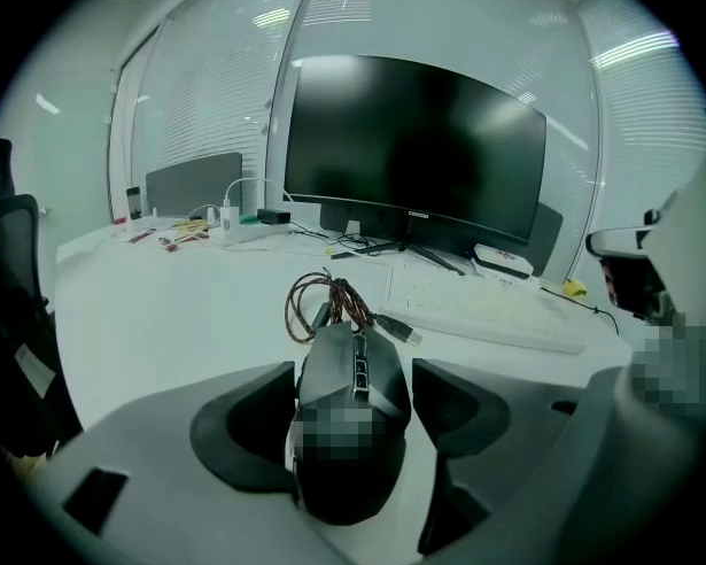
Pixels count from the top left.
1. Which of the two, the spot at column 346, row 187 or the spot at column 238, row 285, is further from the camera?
spot at column 346, row 187
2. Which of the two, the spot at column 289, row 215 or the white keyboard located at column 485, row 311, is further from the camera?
spot at column 289, row 215
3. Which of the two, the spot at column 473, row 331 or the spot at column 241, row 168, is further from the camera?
spot at column 241, row 168
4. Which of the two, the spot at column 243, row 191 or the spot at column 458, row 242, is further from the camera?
spot at column 243, row 191
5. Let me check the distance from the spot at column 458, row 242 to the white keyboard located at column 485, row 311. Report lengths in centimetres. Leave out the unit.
33.2
